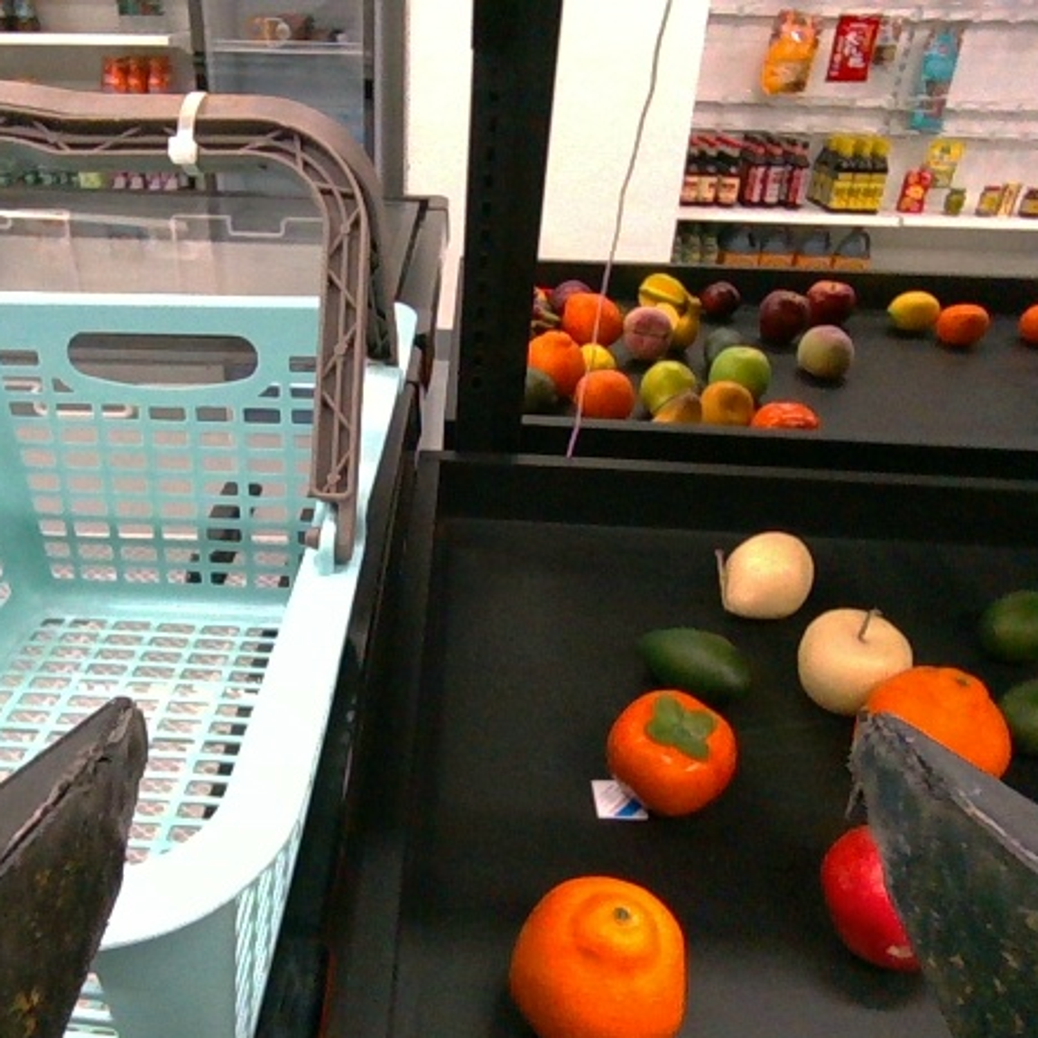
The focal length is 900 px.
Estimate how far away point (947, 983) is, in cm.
8.6
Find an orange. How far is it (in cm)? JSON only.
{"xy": [601, 962], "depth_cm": 44.6}
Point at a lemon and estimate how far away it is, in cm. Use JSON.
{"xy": [915, 312], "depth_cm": 152.2}
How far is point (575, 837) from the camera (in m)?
0.602
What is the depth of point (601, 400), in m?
1.143
